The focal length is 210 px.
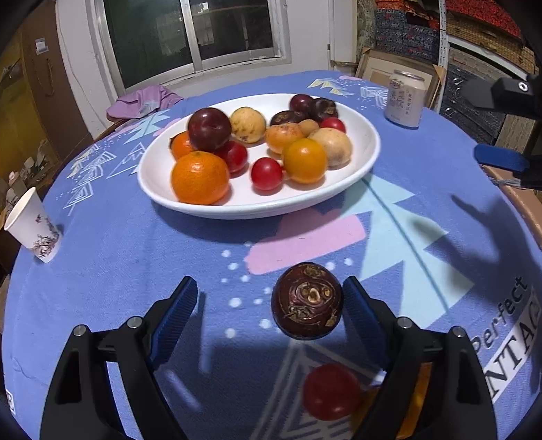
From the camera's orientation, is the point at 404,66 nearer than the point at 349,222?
No

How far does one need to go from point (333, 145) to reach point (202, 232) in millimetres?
134

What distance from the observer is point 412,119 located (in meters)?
0.255

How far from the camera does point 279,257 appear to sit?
0.144 m

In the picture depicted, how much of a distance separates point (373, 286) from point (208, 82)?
1.365 m

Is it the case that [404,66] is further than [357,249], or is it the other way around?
[404,66]

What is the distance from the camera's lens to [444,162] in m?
0.205

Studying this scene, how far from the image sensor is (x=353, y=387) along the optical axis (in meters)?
0.066

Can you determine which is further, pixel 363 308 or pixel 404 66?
pixel 404 66

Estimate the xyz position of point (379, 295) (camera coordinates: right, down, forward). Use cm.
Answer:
(6.9, 4.8, 11.8)

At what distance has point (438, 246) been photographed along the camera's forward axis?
5.18 inches

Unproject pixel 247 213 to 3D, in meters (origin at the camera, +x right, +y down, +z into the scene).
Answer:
(-0.014, -0.004, 0.128)

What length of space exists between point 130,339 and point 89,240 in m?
0.194

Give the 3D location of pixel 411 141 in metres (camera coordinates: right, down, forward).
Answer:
(0.201, -0.112, 0.240)

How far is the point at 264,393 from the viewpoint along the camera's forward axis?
0.087 metres

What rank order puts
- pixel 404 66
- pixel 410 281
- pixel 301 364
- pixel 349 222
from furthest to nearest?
pixel 404 66 > pixel 349 222 > pixel 410 281 > pixel 301 364

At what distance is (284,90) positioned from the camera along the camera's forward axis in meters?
0.407

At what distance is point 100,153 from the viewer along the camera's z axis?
338mm

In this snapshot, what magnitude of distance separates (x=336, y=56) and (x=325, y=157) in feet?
4.900

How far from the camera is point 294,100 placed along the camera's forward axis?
24.7cm

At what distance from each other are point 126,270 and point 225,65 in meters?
1.388

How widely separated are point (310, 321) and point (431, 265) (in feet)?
0.343

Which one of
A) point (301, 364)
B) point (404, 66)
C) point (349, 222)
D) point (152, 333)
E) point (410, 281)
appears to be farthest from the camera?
point (404, 66)
